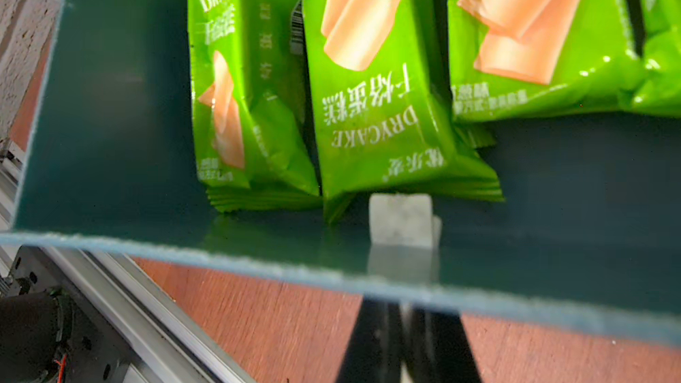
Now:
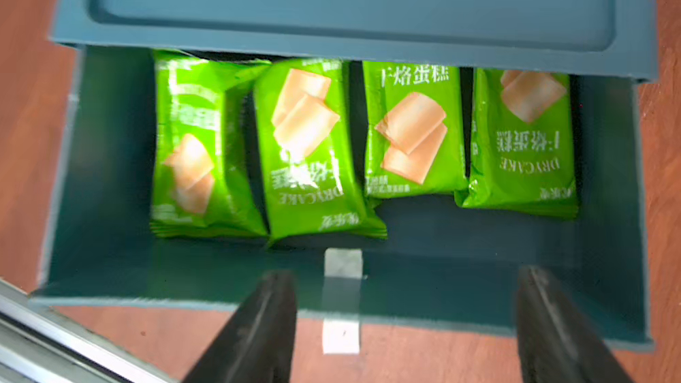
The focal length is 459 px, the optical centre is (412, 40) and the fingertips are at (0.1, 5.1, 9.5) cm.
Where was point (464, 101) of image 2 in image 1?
out of view
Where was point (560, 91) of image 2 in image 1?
out of view
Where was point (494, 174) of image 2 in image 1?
out of view
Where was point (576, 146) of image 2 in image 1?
out of view
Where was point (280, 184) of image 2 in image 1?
[333, 117]
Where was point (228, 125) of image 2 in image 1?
[259, 35]
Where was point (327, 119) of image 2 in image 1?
[388, 7]
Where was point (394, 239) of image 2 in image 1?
[520, 206]
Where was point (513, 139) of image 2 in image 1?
out of view
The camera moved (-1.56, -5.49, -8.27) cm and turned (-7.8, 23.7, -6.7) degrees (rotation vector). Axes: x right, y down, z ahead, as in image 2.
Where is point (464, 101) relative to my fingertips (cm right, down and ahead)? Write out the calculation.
In image 1: out of view, so can't triangulate
Estimated depth ≈ 19.0 cm
Right of the camera ≈ 2.2 cm
Down from the camera ≈ 2.3 cm
Offset = (right, down, depth) - fingertips = (2.2, 2.3, 19.0) - (0.1, 5.1, 9.5) = (2.1, -2.8, 9.5) cm
Would closing now pinch that exact spot? no
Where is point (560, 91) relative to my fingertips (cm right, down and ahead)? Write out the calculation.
In image 1: out of view, so can't triangulate
Estimated depth ≈ 18.6 cm
Right of the camera ≈ 6.0 cm
Down from the camera ≈ 1.9 cm
Offset = (right, down, depth) - fingertips = (6.0, 1.9, 18.6) - (0.1, 5.1, 9.5) = (5.9, -3.2, 9.1) cm
Would closing now pinch that exact spot? no
